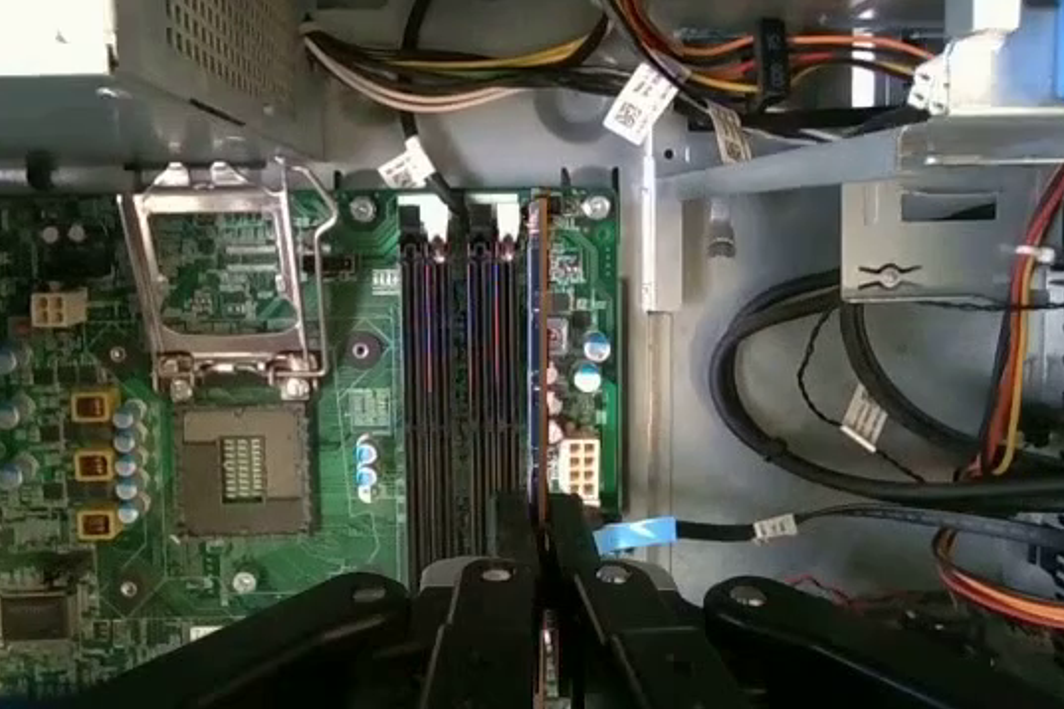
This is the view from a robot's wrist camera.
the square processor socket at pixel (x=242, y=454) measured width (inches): 1.6
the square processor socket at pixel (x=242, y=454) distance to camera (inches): 9.6
